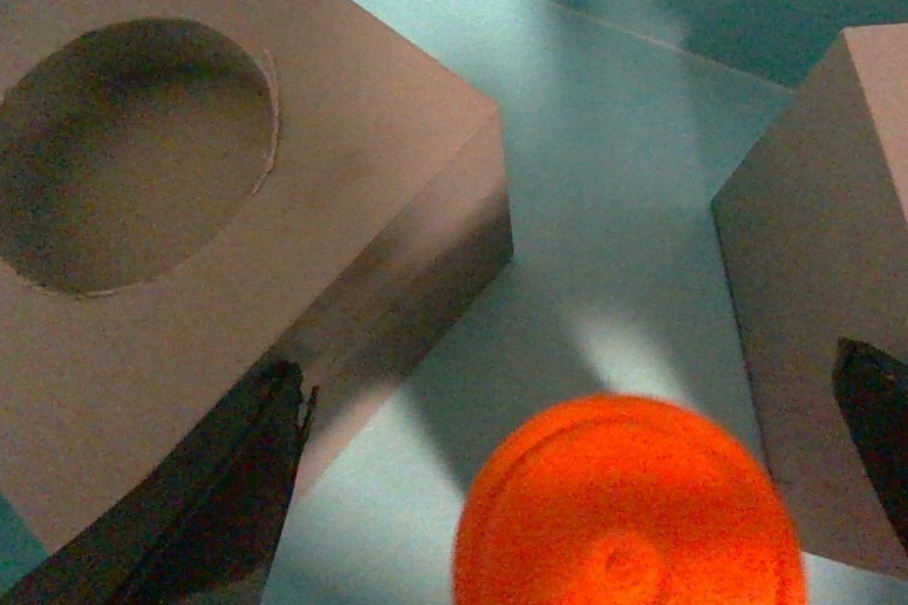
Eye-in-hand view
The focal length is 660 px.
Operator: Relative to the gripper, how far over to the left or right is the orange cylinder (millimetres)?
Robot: That's 10 millimetres to the right.
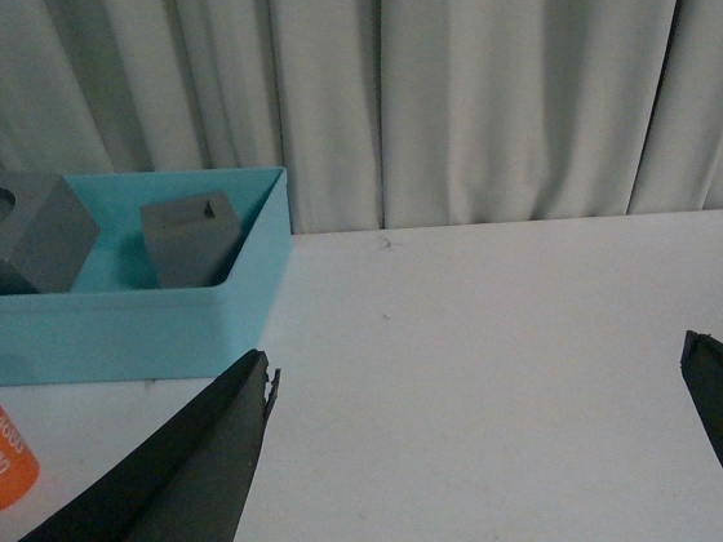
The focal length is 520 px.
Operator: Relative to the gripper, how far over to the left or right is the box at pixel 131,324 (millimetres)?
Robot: That's 236 millimetres to the left.
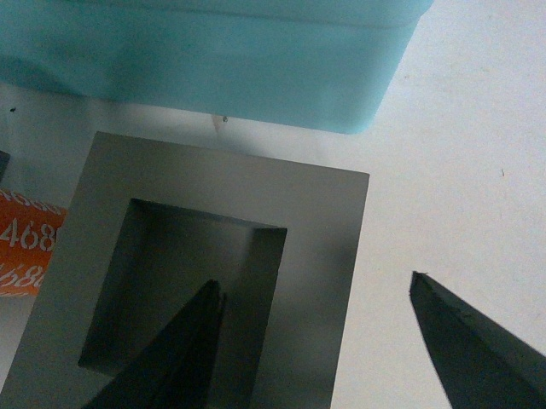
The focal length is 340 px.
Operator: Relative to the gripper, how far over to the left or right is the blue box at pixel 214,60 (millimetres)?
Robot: That's 32 millimetres to the left.
